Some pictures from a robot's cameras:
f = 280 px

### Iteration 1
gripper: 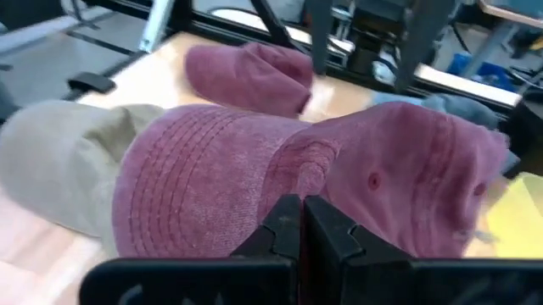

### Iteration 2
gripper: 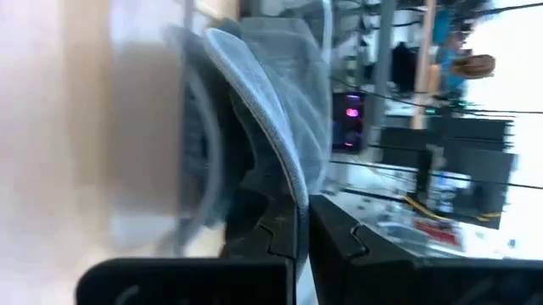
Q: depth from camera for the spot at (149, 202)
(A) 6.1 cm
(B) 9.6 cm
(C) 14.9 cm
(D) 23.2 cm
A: (D) 23.2 cm
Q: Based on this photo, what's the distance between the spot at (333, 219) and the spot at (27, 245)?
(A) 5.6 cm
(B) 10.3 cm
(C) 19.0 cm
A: (C) 19.0 cm
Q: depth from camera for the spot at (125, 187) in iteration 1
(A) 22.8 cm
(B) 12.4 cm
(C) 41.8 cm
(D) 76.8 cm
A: (B) 12.4 cm
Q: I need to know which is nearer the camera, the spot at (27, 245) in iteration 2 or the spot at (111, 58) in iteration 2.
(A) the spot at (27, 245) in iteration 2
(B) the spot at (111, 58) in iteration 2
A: (A) the spot at (27, 245) in iteration 2
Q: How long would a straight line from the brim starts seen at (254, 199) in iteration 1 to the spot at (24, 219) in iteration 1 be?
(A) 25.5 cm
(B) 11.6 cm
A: (A) 25.5 cm
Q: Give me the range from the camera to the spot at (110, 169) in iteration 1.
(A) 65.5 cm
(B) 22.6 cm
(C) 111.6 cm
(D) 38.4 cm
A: (B) 22.6 cm
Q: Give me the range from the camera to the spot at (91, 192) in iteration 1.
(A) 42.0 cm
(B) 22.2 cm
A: (B) 22.2 cm
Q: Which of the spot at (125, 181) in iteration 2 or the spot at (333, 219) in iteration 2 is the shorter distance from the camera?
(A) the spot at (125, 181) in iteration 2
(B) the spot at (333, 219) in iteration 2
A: (B) the spot at (333, 219) in iteration 2
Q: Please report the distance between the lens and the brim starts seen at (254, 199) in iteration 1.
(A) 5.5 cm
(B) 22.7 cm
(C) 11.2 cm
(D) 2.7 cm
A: (C) 11.2 cm
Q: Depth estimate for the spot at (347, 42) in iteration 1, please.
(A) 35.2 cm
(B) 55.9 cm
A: (B) 55.9 cm
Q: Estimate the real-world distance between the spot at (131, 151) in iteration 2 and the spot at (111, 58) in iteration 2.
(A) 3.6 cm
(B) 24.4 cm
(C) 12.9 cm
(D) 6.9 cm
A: (D) 6.9 cm
